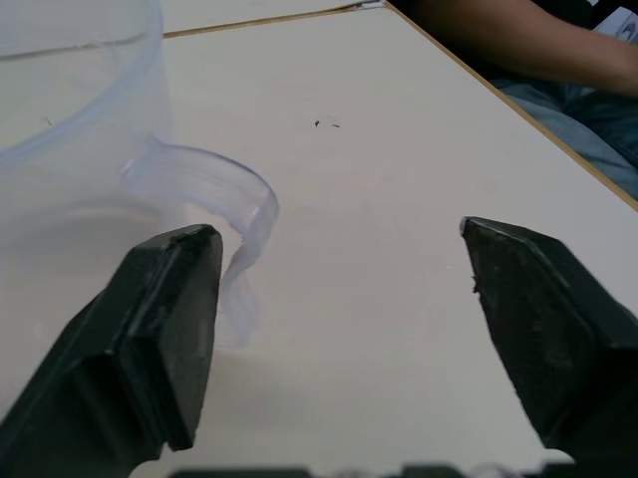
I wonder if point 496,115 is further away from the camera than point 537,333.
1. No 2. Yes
2. Yes

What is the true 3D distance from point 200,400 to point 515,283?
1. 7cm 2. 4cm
1. 7cm

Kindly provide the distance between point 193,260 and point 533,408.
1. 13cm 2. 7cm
2. 7cm

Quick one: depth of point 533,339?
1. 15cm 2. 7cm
2. 7cm

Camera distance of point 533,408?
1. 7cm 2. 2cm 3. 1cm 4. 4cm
1. 7cm

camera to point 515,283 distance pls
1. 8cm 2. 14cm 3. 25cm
1. 8cm

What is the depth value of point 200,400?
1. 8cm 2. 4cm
1. 8cm

